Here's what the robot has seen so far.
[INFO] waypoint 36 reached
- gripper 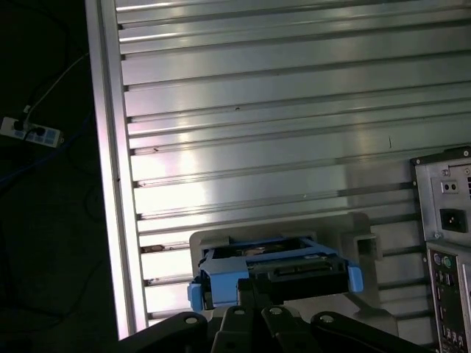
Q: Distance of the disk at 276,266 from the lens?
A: About 8.3 in.
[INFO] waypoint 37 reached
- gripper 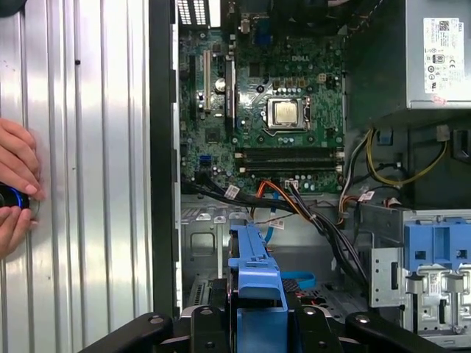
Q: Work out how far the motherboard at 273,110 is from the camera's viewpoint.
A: Roughly 17.0 in from the viewpoint.
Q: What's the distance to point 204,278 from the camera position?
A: Somewhere near 17.4 in.
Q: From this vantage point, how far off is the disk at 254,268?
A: Maybe 5.0 in.
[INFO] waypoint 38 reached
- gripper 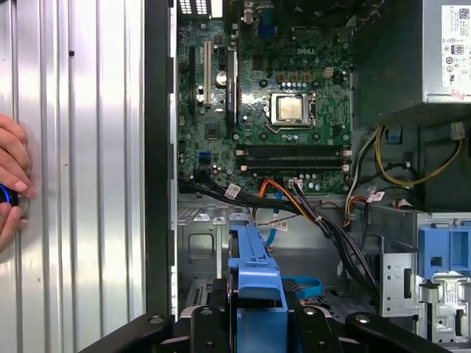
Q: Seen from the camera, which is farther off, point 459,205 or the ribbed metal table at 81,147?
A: The ribbed metal table at 81,147 is more distant.
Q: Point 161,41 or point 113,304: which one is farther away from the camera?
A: Point 113,304, by depth.
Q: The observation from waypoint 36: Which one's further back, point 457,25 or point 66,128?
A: Looks like point 66,128.
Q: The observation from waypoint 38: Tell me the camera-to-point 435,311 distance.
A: Roughly 10.9 in from the viewpoint.
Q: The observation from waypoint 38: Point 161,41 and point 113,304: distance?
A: It comes to 14.5 in.
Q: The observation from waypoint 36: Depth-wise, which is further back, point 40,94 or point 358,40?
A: point 40,94
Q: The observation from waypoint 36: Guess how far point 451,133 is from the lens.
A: I'd say 14.3 in.
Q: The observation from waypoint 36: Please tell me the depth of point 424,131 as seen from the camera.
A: Roughly 14.3 in.
